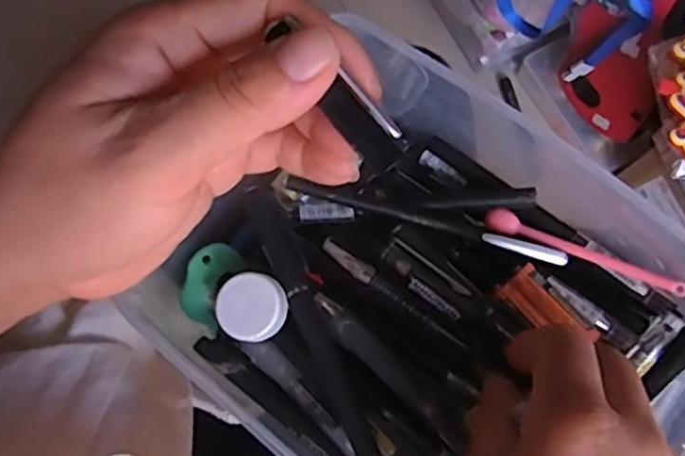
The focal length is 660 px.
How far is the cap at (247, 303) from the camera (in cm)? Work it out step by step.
Edges: (214, 307), (289, 307)
Physical size ≈ 3.3 cm
Size in the image = 289 − 214 = 75 px
Distance from the camera = focal length × physical size ÷ size in the image = 660 × 3.3 ÷ 75 = 29.0 cm
